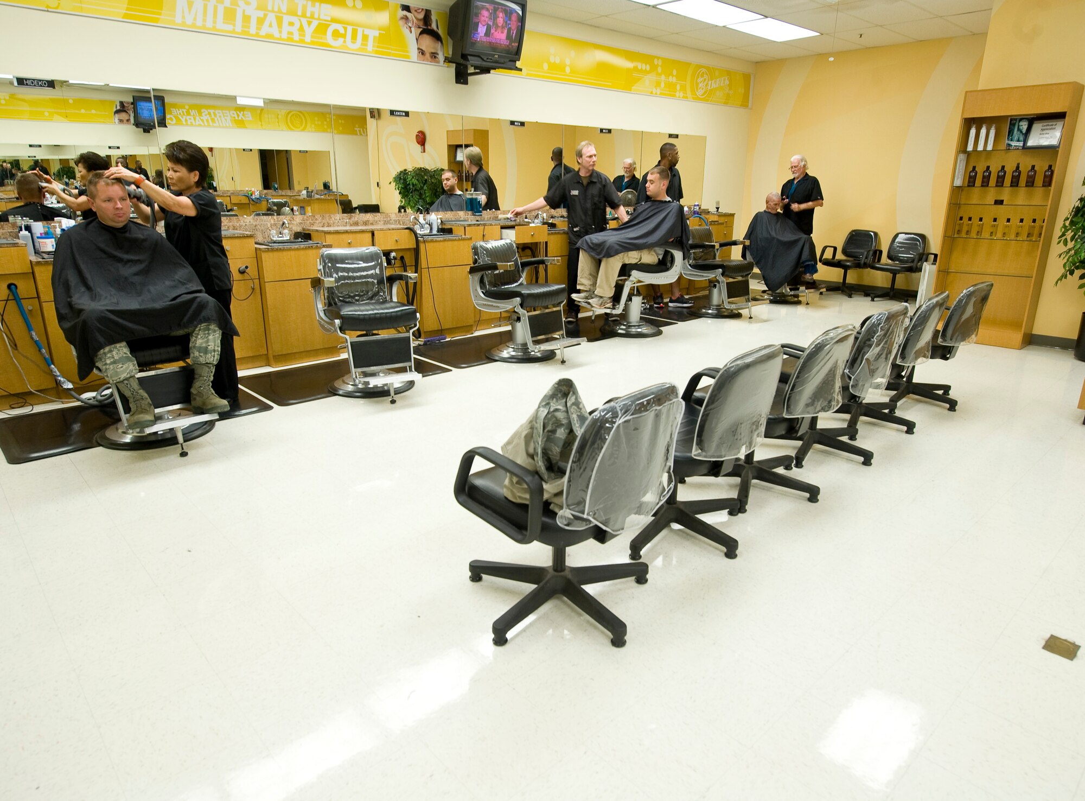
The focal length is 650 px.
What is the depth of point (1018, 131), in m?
5.305
